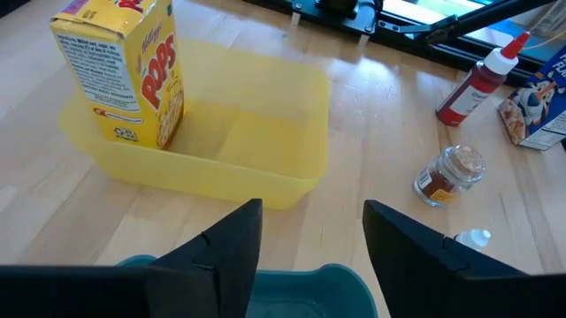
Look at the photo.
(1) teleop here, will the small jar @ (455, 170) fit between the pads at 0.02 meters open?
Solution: no
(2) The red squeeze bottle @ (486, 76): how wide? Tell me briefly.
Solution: 0.033 meters or so.
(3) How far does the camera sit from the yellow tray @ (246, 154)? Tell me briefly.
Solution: About 0.280 meters.
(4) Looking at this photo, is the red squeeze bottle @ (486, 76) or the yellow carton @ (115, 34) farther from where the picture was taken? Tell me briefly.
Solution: It would be the red squeeze bottle.
